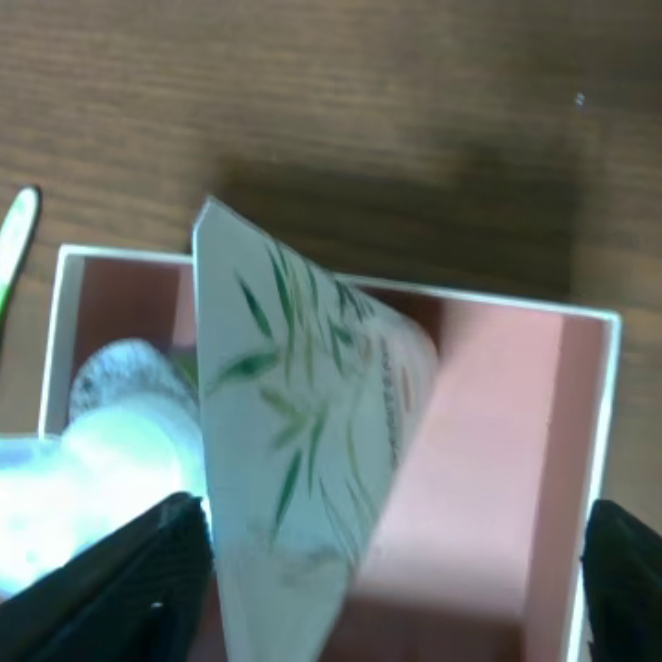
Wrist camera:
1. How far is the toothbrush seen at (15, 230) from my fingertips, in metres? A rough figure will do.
Roughly 0.29 m
